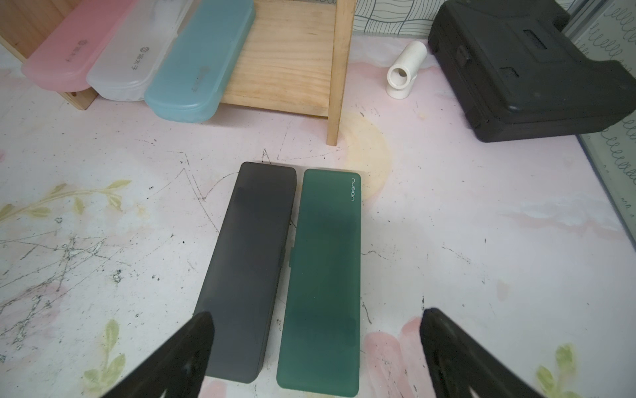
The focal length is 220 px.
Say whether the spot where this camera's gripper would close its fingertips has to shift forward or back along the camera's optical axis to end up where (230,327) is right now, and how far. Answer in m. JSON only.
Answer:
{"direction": "forward", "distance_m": 0.102}

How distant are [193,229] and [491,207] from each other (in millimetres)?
362

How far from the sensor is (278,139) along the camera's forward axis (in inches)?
12.57

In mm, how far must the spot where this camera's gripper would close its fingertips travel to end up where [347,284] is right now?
124

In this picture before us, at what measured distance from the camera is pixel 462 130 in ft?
1.077

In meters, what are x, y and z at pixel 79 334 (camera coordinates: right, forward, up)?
(-0.228, 0.216, -0.126)

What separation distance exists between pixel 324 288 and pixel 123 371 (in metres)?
0.197

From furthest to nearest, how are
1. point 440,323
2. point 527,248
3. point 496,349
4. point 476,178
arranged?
point 476,178, point 527,248, point 496,349, point 440,323

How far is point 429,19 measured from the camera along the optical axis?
0.428 m

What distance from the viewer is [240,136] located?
32.1cm

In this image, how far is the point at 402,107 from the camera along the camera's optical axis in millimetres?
347

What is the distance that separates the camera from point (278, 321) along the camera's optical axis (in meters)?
0.221

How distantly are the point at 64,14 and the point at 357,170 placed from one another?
0.438 m

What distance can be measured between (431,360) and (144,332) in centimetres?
25.7

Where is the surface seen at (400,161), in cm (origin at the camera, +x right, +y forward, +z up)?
(11.8, 30.5, 4.3)

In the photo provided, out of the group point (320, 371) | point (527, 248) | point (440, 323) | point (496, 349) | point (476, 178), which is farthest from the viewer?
point (476, 178)

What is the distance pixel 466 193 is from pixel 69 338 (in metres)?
0.454

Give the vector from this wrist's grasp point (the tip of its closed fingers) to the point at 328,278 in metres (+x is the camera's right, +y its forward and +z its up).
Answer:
(0.013, 0.119, -0.024)

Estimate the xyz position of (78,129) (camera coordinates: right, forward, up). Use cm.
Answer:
(-34.5, 32.5, 8.9)

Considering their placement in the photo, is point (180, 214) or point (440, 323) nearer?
point (440, 323)

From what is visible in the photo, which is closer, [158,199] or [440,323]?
[440,323]

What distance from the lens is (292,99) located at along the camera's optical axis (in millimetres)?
262

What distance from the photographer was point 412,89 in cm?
36.6

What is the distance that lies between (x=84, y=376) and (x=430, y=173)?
0.416 meters

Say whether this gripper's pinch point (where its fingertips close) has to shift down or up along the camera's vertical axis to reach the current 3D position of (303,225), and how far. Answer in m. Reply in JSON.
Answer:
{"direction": "up", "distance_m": 0.021}

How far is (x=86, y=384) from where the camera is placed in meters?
0.200
